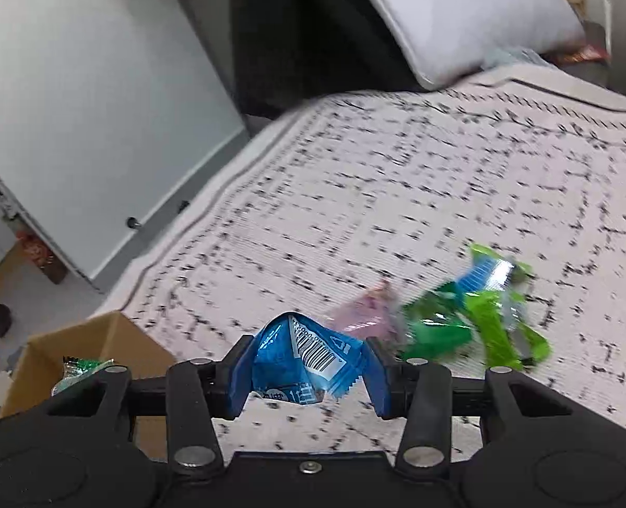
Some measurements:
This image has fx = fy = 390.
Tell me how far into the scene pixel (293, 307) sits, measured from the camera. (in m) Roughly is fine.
0.32 meters
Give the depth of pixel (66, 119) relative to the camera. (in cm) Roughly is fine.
103 centimeters
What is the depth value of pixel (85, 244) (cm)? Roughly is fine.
119 centimeters
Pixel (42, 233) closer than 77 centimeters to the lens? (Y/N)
N
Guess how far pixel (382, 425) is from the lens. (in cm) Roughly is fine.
23 centimeters
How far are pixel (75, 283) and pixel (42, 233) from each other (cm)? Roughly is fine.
34 centimeters
